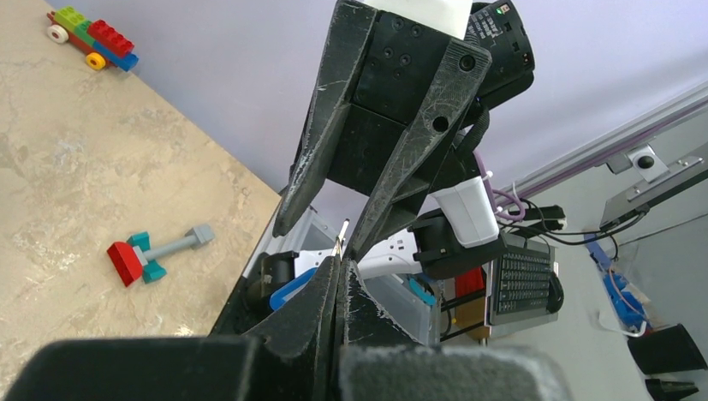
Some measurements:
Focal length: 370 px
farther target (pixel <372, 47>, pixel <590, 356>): pixel <590, 356>
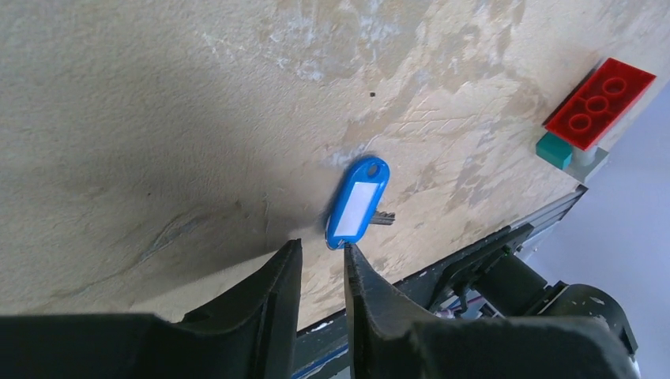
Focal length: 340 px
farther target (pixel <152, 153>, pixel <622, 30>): pixel <622, 30>
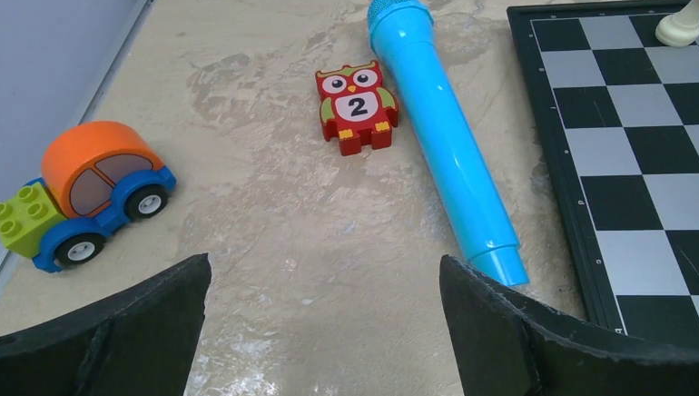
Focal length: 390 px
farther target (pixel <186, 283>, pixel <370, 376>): pixel <370, 376>
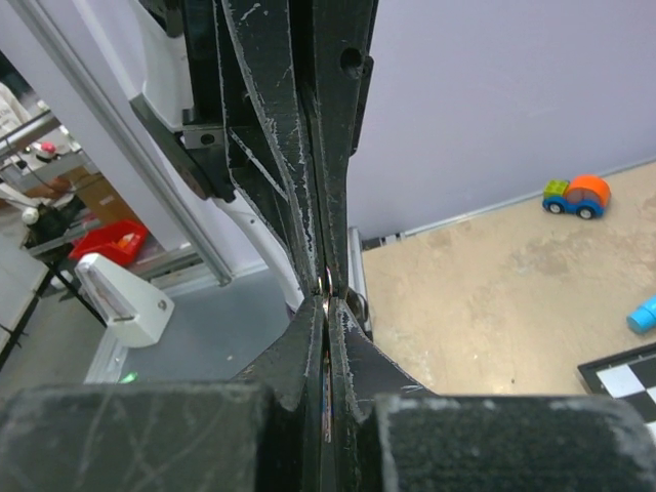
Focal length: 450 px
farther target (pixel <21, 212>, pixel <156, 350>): pixel <21, 212>
